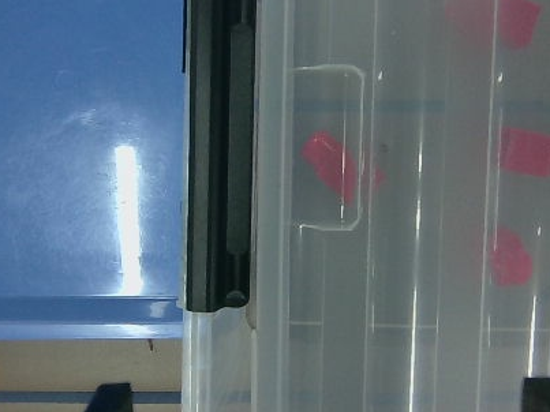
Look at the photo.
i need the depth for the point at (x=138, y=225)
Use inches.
19.6 in.
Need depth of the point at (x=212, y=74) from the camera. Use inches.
11.7 in.
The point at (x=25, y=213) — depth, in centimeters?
49.5 cm.
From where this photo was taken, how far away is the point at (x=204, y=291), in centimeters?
31.3 cm.
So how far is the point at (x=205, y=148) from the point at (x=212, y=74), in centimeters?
3.5 cm.
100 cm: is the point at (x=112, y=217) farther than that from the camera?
Nope.
